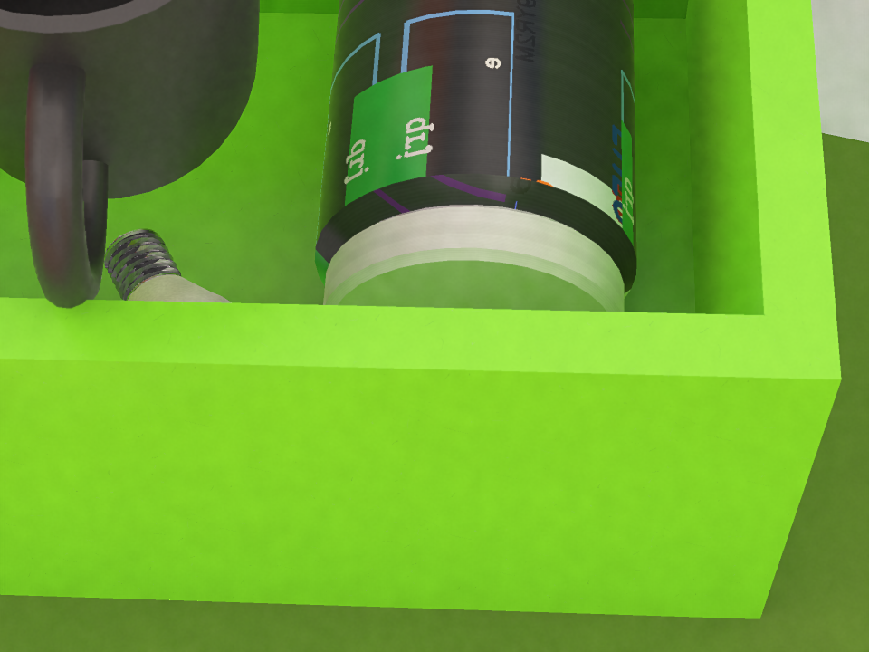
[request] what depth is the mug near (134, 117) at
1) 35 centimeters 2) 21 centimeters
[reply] 1
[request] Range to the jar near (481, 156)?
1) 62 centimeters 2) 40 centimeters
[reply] 2
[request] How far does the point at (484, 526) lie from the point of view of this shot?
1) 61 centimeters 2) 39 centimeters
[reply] 2
